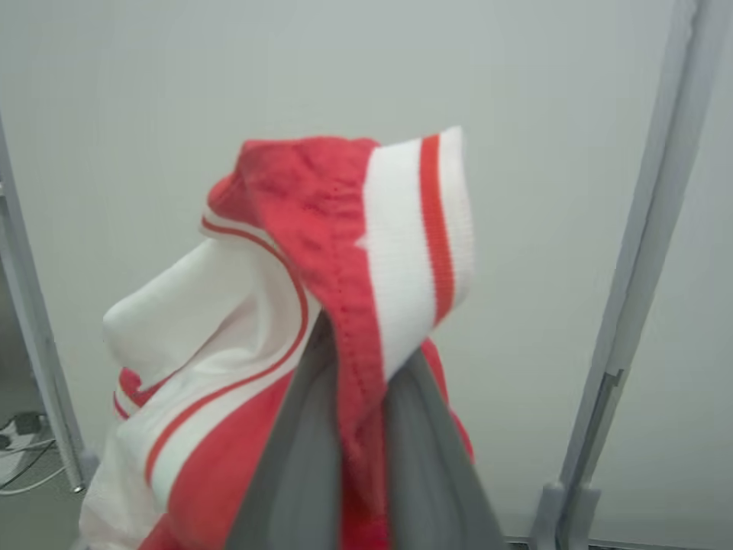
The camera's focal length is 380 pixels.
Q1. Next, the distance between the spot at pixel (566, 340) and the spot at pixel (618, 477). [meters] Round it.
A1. 0.33 meters.

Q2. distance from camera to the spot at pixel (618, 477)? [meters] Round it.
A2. 0.71 meters.

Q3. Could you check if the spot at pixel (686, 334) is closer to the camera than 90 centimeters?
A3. Yes.

